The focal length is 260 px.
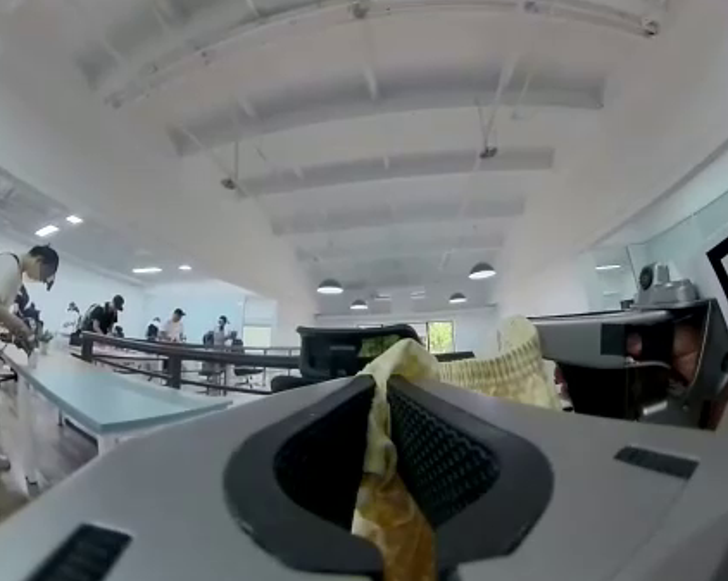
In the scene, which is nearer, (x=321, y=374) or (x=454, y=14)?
(x=321, y=374)

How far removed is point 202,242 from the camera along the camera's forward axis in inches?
155.27

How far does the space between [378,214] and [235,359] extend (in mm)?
4301

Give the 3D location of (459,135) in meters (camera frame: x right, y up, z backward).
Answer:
(1.347, 2.150, -3.084)

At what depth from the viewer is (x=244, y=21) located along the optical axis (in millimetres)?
1377

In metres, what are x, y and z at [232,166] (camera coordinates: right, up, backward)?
(-2.103, 1.883, -3.542)

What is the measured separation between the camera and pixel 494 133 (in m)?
2.961

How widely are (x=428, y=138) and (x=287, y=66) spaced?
209.6 cm

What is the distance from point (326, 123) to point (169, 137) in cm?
226.7

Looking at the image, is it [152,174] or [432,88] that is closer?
[432,88]

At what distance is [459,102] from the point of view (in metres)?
2.421

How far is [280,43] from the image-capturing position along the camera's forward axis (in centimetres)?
177.6

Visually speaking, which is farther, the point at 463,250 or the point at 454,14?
the point at 463,250

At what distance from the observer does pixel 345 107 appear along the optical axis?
8.595ft

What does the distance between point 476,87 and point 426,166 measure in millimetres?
1535

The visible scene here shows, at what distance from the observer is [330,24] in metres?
1.496

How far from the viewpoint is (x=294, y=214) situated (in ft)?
17.230

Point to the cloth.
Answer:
(390, 492)
